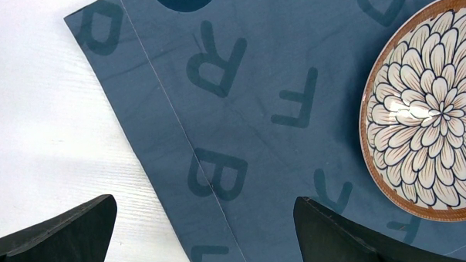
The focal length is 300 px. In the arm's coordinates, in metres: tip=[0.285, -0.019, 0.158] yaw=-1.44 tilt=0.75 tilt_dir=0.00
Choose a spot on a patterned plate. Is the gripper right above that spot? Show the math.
Patterned plate: at (413, 105)
Where the gripper would land: (192, 164)
Error right in the picture ≈ 0.214 m
Error up in the picture ≈ 0.058 m
Picture right, in the arm's axes = (cos(yaw), sin(yaw)) = (cos(-1.44), sin(-1.44)) = (0.130, -0.991)
Picture up, in the arm's axes = (-sin(yaw), cos(yaw)) = (0.991, 0.130)
Move = error right × picture right + error up × picture up = 0.214 × (0.130, -0.991) + 0.058 × (0.991, 0.130) = (0.085, -0.205) m
New position = tip + move = (0.285, -0.019) + (0.085, -0.205) = (0.370, -0.224) m
Distance to move = √(0.085² + (-0.205)²) = 0.222 m
Lined up (within 0.02 m)? 0.222 ≥ 0.02, so no
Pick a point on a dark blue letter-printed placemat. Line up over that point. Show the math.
Dark blue letter-printed placemat: at (233, 89)
Where the gripper would land: (192, 164)
Error right in the picture ≈ 0.038 m
Error up in the picture ≈ 0.070 m
Picture right, in the arm's axes = (cos(yaw), sin(yaw)) = (cos(-1.44), sin(-1.44)) = (0.130, -0.991)
Picture up, in the arm's axes = (-sin(yaw), cos(yaw)) = (0.991, 0.130)
Move = error right × picture right + error up × picture up = 0.038 × (0.130, -0.991) + 0.070 × (0.991, 0.130) = (0.074, -0.029) m
New position = tip + move = (0.285, -0.019) + (0.074, -0.029) = (0.359, -0.048) m
Distance to move = √(0.074² + (-0.029)²) = 0.079 m
Lined up to begin with (within 0.02 m)? 0.079 ≥ 0.02, so no
